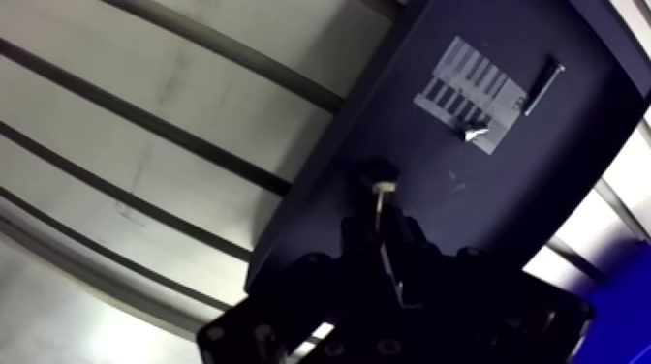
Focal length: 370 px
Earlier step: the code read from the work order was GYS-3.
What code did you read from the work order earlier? The code read from the work order was GYS-3.
how much farther is the spot at (619,244) compared to the striped label at pixel (473,81) My estimate is 6.0 centimetres.
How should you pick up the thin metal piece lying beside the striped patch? Gently, across its narrow width
The point at pixel (543,89) is how far from the striped label at pixel (473,81)? 3.7 centimetres
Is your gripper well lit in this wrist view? No, the gripper is mostly in dark shadow, so its details are hard to see.
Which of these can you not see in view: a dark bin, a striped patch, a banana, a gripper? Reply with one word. Banana
